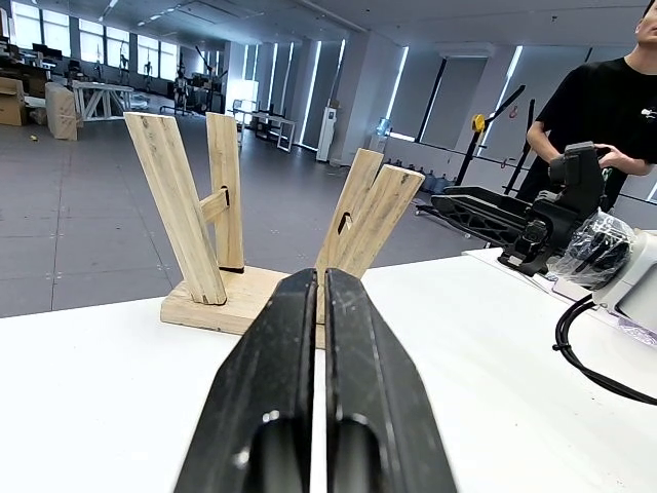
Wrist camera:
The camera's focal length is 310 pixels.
Along the viewing direction, how far away is pixel (636, 288)? (in metres) Leave out the unit.
0.222
In this picture, how far from the camera is the stool near (222, 298)? (in metres) Leave out the unit.
0.384
Along the viewing direction, how far away is pixel (29, 425)? (in metres) Leave out the unit.
0.240
what depth is pixel (233, 207) at
(in metres) Leave out the unit.
0.424
distance from camera to pixel (230, 260)? (in metres) Leave out the unit.
0.460
distance camera pixel (597, 81)
(in metres) Leave out the unit.
1.064
depth from camera for pixel (629, 69)
(in metres) Leave out the unit.
1.029
Tell me the distance from the camera to pixel (556, 478). (in metres) Leave out the unit.
0.306
